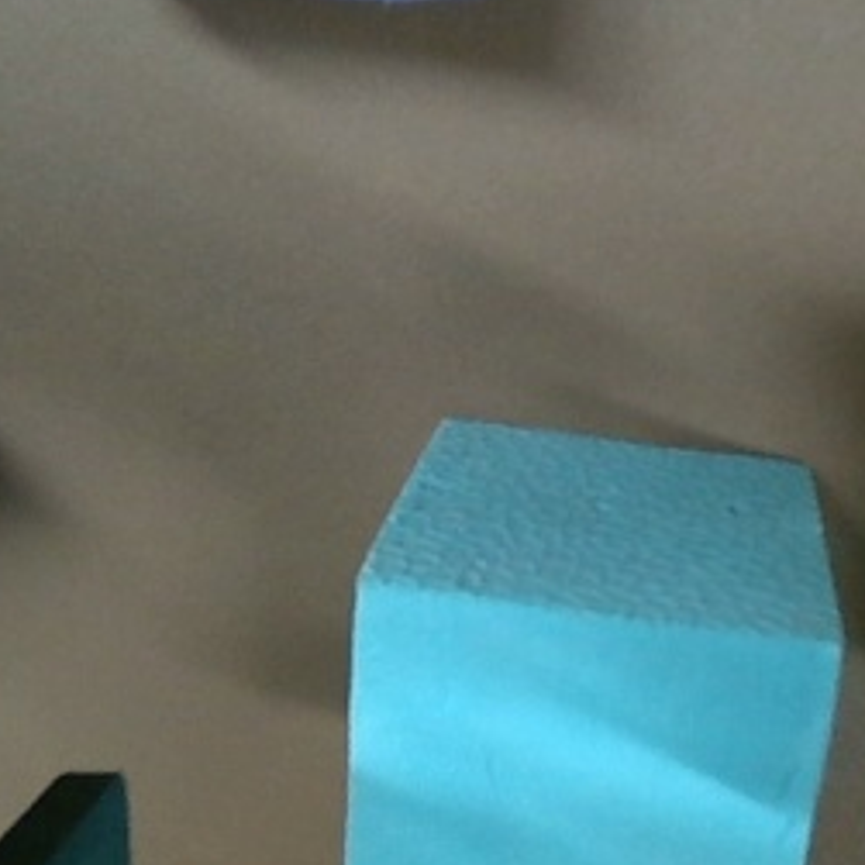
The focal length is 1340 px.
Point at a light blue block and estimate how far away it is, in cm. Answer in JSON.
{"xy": [601, 622], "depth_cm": 16.0}
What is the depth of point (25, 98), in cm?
20.8
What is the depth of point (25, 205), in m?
0.21
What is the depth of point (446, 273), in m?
0.21
